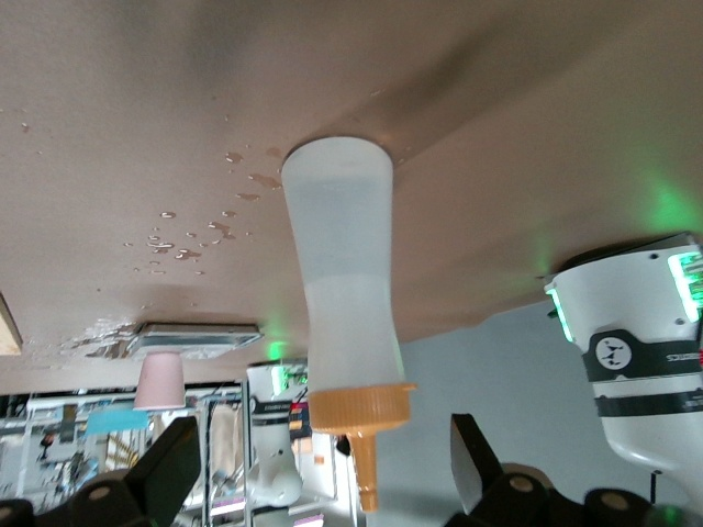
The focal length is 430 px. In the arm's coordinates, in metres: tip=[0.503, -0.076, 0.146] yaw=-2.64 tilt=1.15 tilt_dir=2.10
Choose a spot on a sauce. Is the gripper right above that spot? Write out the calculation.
Sauce: at (342, 318)
Where the gripper would land: (308, 95)
Error right in the image ≈ 0.008 m
Error up in the image ≈ -0.041 m
Image right, in the arm's axes = (cos(yaw), sin(yaw)) = (cos(-2.64), sin(-2.64)) = (-0.877, -0.481)
Image up, in the arm's axes = (-sin(yaw), cos(yaw)) = (0.481, -0.877)
Move = error right × image right + error up × image up = 0.008 × (-0.877, -0.481) + (-0.041) × (0.481, -0.877) = (-0.027, 0.032) m
Goal = tip + move = (0.503, -0.076) + (-0.027, 0.032) = (0.476, -0.044) m
Distance to move = √((-0.027)² + 0.032²) = 0.042 m
Lined up (within 0.02 m)? 0.042 ≥ 0.02, so no
